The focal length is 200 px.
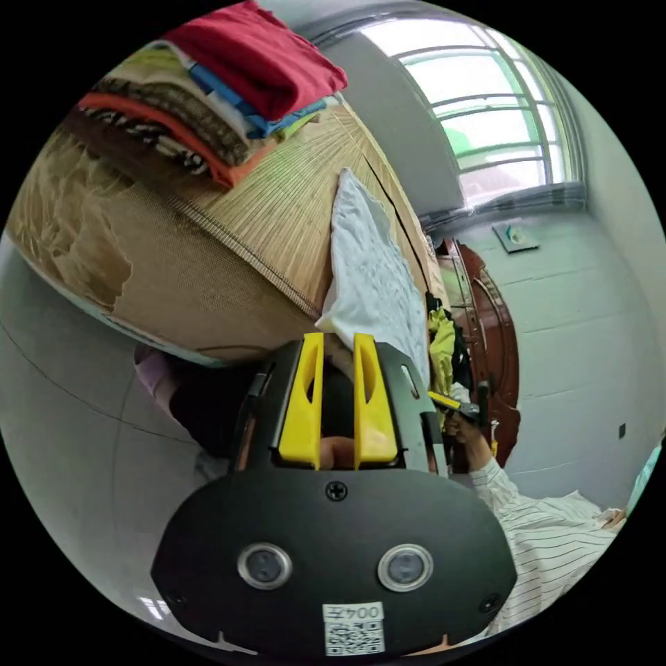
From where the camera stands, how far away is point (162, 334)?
0.241 metres

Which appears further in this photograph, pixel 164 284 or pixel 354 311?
pixel 354 311

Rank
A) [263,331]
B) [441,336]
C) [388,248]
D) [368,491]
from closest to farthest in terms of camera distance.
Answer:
1. [368,491]
2. [263,331]
3. [388,248]
4. [441,336]

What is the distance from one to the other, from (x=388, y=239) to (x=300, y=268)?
461 mm

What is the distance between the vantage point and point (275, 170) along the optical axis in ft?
0.755

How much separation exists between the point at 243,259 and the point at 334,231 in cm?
20.1

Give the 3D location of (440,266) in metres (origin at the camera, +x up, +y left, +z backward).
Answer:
(0.845, -1.246, -2.001)

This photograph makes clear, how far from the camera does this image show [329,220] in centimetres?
33.2

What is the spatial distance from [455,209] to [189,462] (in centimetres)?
358.5

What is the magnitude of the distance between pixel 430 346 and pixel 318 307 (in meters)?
0.884

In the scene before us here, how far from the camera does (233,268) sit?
7.33 inches

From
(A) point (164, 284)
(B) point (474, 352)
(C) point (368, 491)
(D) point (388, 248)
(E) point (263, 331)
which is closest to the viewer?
(C) point (368, 491)

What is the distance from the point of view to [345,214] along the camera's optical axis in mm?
358

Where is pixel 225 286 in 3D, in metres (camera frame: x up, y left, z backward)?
(0.059, 0.124, -0.198)

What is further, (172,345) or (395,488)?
(172,345)

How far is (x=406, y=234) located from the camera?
39.76 inches

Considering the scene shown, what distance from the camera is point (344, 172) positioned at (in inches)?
15.77

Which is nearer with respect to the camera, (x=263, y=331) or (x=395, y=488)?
(x=395, y=488)

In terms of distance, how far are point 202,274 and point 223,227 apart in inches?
2.21

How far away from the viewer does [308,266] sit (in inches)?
10.37

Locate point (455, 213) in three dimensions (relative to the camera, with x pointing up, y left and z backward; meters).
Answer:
(1.733, -1.682, -2.072)

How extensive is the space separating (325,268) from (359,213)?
0.711ft

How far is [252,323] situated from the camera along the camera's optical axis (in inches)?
9.87
